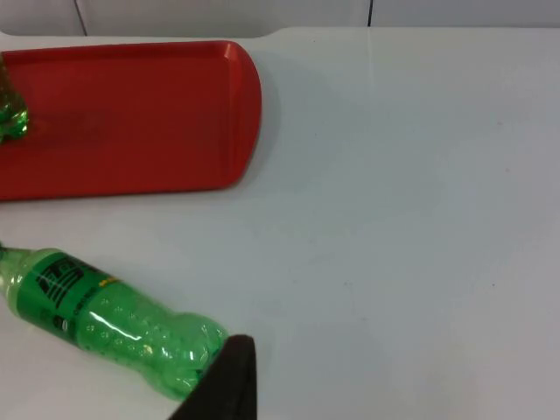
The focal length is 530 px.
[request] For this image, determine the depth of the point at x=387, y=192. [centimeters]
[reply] 53
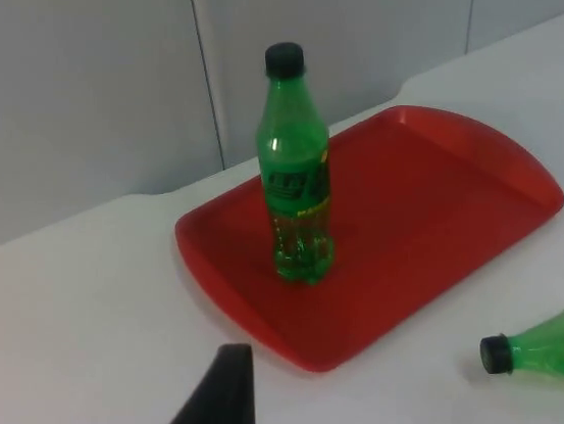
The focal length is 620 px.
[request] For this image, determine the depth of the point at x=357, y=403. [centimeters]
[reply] 52
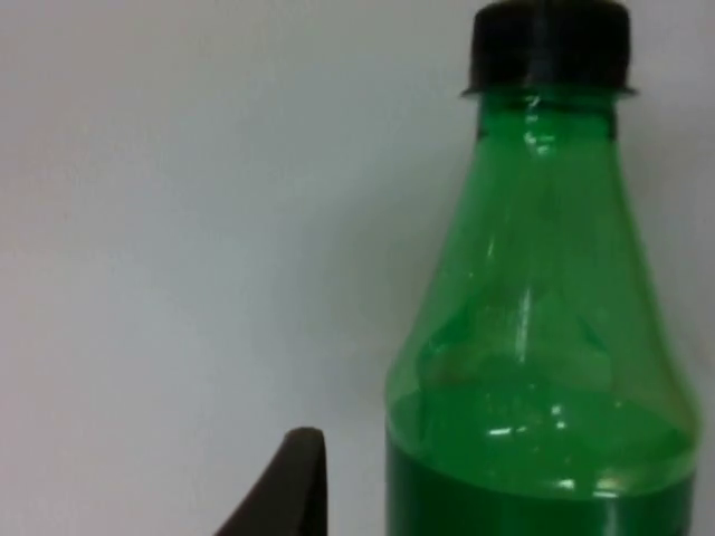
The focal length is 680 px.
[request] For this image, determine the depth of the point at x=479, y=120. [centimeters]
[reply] 17
